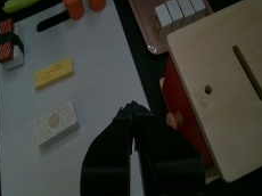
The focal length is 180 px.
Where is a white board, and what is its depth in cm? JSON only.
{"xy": [64, 172], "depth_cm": 28.7}
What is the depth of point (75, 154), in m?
0.295
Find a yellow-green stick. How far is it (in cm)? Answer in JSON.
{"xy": [24, 2], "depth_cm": 39.6}
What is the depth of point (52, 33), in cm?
38.0
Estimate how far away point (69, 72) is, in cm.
33.4
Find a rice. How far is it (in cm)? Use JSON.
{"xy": [58, 123], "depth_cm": 29.2}
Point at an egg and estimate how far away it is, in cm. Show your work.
Position in the image: (55, 73)
Edges: (34, 82), (72, 65)
Size in the image = √((72 − 34)² + (82 − 65)²) = 42 px
Physical size ≈ 7.4 cm
Distance = focal length × physical size / size in the image = 180 × 7.4 / 42 = 31.7 cm
